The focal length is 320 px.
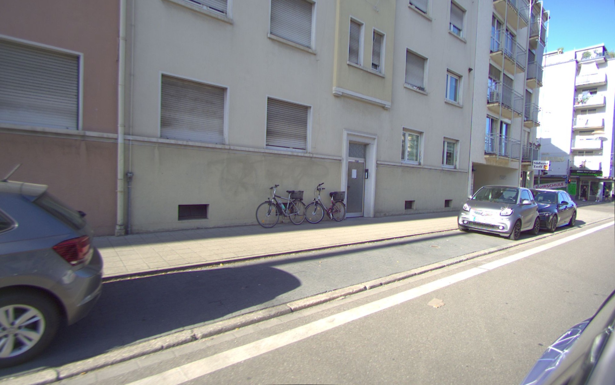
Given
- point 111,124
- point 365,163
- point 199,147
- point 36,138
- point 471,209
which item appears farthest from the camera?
point 365,163

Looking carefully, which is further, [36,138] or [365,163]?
[365,163]

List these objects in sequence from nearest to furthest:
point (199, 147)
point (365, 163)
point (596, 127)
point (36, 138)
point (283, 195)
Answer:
1. point (36, 138)
2. point (199, 147)
3. point (283, 195)
4. point (365, 163)
5. point (596, 127)

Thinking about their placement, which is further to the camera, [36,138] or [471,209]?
[471,209]

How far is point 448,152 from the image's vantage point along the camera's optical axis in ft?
55.3

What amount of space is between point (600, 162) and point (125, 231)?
54.5m

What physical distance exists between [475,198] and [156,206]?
371 inches

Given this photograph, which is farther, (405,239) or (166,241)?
(405,239)

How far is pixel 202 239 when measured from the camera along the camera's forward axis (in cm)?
670

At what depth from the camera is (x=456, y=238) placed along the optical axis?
28.8 feet

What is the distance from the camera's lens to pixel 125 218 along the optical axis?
688 centimetres

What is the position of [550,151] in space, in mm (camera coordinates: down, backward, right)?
(-4930, -44368, 34529)

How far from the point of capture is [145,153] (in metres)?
7.10

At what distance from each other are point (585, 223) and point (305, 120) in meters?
12.9

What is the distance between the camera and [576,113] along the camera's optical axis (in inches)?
1684

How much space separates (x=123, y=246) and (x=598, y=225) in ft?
56.0

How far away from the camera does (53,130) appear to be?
19.7ft

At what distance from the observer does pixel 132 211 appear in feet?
23.0

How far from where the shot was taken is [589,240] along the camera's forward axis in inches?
370

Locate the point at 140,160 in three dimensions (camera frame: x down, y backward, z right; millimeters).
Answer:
(-592, -7044, -3606)

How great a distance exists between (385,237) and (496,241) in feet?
10.1

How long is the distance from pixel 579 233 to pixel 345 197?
805 cm

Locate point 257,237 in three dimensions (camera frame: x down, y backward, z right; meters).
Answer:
(1.06, -7.21, -1.04)
